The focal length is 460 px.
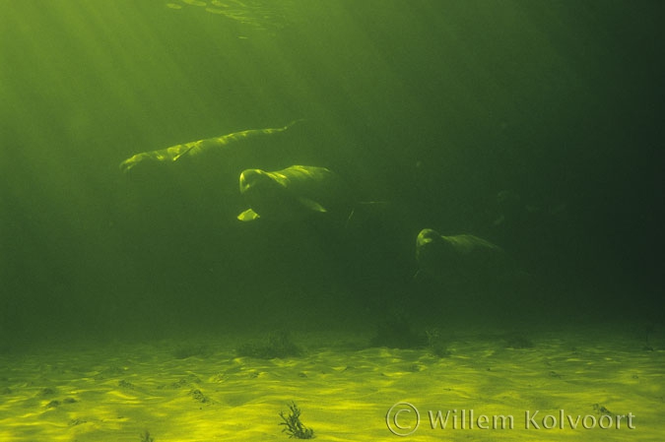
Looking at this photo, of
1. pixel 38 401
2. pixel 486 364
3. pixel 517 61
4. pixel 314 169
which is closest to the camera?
pixel 38 401

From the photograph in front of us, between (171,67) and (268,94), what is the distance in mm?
4708

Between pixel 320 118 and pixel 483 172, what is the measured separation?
5.96 meters

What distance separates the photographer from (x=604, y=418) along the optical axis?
459 centimetres

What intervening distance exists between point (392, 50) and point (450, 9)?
7.58 ft

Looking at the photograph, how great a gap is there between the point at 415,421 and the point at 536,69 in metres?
14.6

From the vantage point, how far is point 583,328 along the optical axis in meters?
12.5

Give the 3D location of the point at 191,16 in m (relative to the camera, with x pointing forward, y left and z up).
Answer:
(17.56, 5.44, 7.91)

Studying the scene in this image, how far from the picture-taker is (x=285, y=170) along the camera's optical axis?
37.0ft

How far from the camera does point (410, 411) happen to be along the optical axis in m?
4.85

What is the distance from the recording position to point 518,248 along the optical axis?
1559 centimetres

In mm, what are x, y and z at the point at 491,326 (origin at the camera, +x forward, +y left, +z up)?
(13227, -4611, -3064)

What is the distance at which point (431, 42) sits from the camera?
15.8 m

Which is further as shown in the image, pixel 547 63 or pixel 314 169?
pixel 547 63

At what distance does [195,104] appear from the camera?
1836 centimetres

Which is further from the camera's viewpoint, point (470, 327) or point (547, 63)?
point (547, 63)

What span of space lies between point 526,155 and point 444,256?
7408 mm

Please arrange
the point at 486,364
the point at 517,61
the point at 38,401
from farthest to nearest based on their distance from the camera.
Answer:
the point at 517,61
the point at 486,364
the point at 38,401

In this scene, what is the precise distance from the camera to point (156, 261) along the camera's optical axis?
49.4 feet

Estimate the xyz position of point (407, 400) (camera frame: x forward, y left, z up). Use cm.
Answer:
(543, -89, -214)

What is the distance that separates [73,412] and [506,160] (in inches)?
572

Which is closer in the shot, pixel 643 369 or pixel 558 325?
pixel 643 369

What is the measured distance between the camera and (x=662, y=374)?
649 cm
